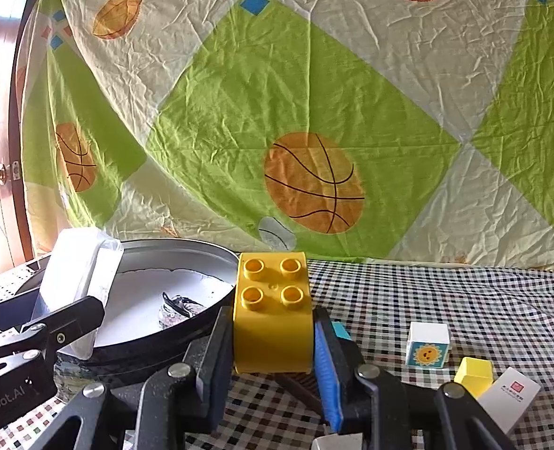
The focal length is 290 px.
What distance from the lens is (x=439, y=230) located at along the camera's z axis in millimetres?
416

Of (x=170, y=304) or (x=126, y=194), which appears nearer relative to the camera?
(x=170, y=304)

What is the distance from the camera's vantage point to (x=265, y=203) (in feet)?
1.542

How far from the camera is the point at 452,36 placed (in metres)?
0.317

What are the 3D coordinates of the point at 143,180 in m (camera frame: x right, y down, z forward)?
(-0.261, -0.090, 0.519)

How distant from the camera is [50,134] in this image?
52.0cm

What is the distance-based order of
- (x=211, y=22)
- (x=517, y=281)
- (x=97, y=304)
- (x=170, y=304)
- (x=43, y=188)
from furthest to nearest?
1. (x=43, y=188)
2. (x=211, y=22)
3. (x=517, y=281)
4. (x=170, y=304)
5. (x=97, y=304)

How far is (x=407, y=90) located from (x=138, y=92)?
45.8cm

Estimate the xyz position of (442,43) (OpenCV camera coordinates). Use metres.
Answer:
(0.255, -0.283, 0.325)

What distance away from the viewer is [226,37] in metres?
0.394

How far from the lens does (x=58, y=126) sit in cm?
49.6

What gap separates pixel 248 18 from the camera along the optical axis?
0.379m

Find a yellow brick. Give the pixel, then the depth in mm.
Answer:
(273, 317), 108 mm

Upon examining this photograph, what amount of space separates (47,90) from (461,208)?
3.033ft

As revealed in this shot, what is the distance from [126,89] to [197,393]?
55.9 cm

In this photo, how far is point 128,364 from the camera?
6.42 inches

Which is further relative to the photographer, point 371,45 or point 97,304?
point 371,45

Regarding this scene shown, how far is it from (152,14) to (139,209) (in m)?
0.396
